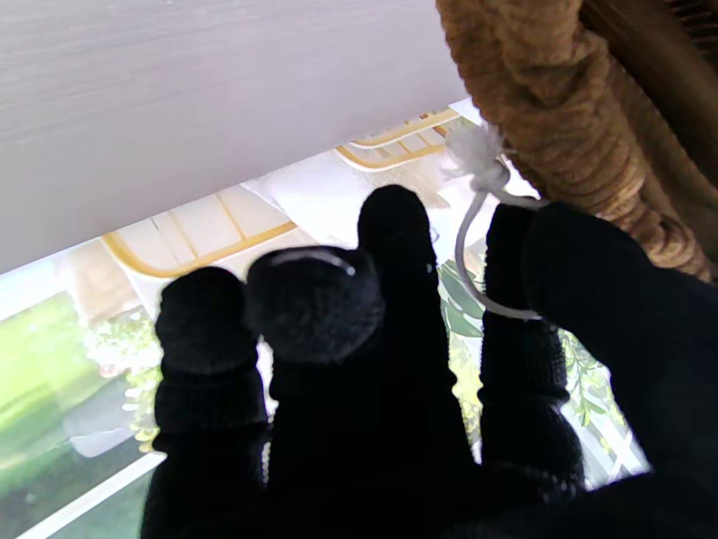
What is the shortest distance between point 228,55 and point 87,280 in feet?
0.88

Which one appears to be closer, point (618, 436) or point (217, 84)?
point (217, 84)

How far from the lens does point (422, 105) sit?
57.8cm

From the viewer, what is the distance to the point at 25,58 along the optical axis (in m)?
0.20

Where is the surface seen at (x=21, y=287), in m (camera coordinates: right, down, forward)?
(-0.305, 0.016, 0.391)

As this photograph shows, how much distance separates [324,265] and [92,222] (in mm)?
397

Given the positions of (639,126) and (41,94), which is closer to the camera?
(639,126)

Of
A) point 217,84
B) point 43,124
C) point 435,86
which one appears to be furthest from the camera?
point 435,86

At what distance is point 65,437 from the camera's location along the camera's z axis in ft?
1.19

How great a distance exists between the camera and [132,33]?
0.21 metres

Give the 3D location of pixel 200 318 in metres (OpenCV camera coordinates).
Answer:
(-0.030, 0.009, 0.080)

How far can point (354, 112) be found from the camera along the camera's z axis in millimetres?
465

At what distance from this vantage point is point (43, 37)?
192 mm

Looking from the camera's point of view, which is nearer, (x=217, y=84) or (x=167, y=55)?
(x=167, y=55)

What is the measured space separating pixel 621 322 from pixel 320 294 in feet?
0.16

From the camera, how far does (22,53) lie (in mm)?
194

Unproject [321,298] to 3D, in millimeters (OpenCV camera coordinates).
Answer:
(-6, 4, 65)

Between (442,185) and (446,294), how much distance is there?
6.33 inches

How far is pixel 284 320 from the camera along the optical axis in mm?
65

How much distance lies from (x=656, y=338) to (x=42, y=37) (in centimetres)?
25.7

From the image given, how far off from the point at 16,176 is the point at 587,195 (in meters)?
0.32

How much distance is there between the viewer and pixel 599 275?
69mm

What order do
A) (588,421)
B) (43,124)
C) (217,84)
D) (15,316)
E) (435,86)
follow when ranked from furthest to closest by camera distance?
(588,421) → (435,86) → (15,316) → (217,84) → (43,124)
